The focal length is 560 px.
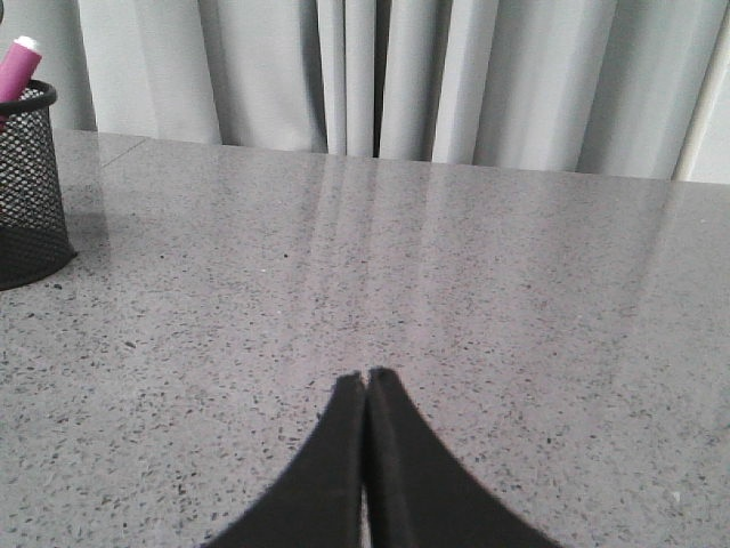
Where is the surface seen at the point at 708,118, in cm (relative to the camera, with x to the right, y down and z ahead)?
(35.0, -14.8, 58.0)

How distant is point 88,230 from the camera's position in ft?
1.231

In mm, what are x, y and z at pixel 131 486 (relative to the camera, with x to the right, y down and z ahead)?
(-81, 76, 191)

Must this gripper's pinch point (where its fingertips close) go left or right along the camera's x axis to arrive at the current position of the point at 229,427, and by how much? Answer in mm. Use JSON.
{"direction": "left", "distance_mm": 55}

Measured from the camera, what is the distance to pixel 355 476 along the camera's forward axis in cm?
7.6

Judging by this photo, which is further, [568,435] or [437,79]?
[437,79]

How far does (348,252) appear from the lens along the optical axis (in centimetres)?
37.4

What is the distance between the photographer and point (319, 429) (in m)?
0.089

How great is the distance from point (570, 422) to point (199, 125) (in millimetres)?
495

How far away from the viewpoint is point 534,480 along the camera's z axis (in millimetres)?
208

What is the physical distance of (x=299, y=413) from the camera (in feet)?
0.753

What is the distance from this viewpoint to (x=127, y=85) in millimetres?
573

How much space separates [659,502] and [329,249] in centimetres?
23.7

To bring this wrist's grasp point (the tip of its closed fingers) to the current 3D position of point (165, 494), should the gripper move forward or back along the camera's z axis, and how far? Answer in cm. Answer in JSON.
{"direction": "forward", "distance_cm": 7.2}

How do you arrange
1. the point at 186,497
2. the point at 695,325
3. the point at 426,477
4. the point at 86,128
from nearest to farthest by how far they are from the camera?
the point at 426,477 < the point at 186,497 < the point at 695,325 < the point at 86,128

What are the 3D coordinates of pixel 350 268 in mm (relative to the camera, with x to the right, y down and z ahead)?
(-12, 4, 352)

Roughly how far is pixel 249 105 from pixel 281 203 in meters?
0.221

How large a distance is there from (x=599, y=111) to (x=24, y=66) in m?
0.526

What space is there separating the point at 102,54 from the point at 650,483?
0.590m

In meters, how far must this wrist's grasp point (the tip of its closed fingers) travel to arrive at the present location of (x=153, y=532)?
0.105

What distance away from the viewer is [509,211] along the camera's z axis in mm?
475

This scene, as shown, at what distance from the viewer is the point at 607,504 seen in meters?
0.201

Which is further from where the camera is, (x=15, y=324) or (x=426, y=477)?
(x=15, y=324)

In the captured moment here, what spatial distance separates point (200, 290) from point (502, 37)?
42.0cm

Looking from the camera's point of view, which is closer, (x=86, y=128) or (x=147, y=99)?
(x=147, y=99)

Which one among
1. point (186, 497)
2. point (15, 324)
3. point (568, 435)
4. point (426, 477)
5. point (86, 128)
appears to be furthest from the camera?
point (86, 128)

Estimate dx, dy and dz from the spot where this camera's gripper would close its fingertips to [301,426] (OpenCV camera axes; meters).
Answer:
(-0.028, 0.033, 0.106)
